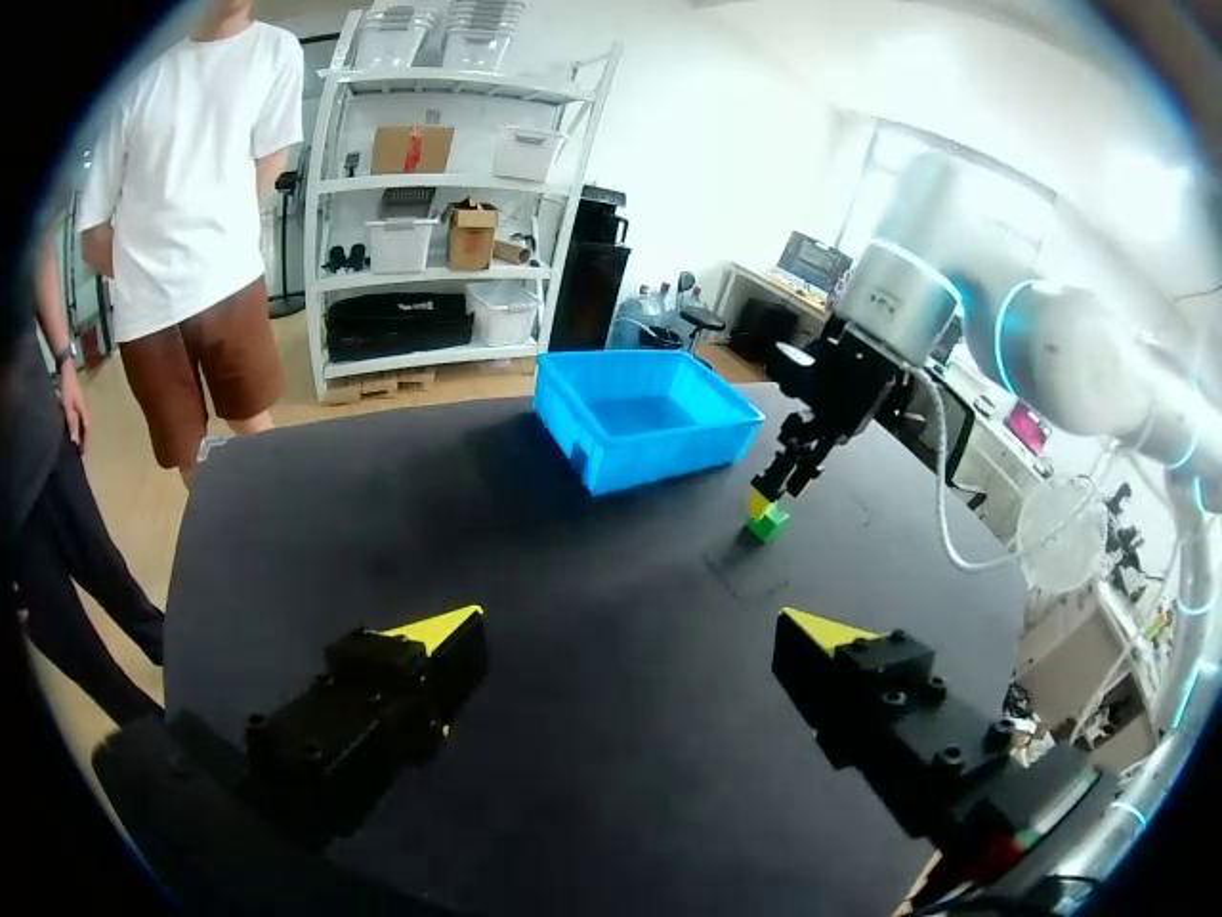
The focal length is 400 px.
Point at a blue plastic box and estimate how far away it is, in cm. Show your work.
Position in the image: (638, 419)
Edges: (545, 424), (763, 416)
Size in pixels = sqrt((763 - 545)**2 + (424 - 416)**2) = 218 px
Physical size ~ 25.6 cm
Depth = focal length * physical size / size in pixels = 400 * 25.6 / 218 = 47.0 cm
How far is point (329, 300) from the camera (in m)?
1.37
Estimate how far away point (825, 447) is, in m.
0.33
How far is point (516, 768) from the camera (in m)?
0.19
